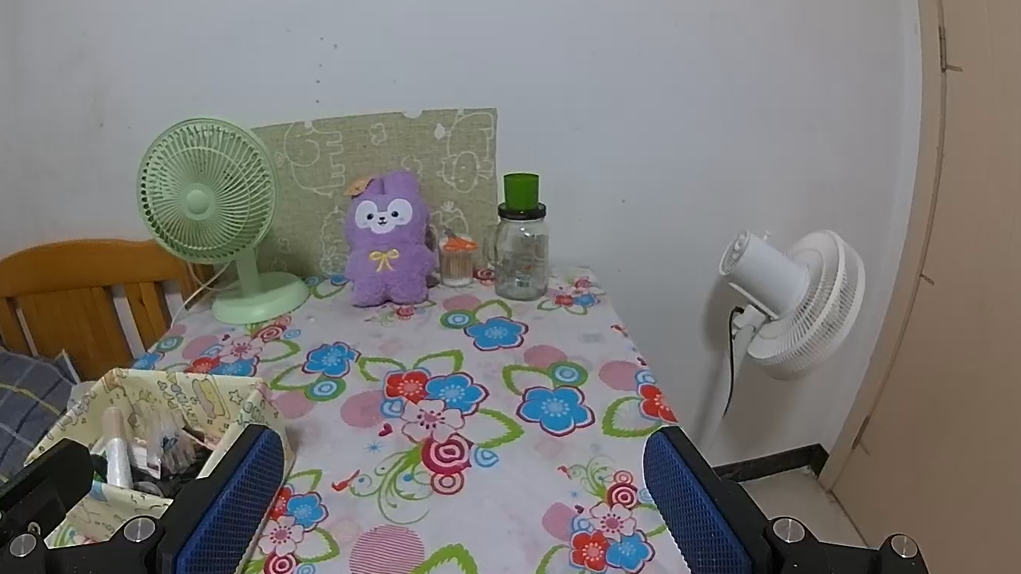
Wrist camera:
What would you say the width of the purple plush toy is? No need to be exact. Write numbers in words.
one hundred twenty-six millimetres
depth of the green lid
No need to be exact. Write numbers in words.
six hundred fifty millimetres
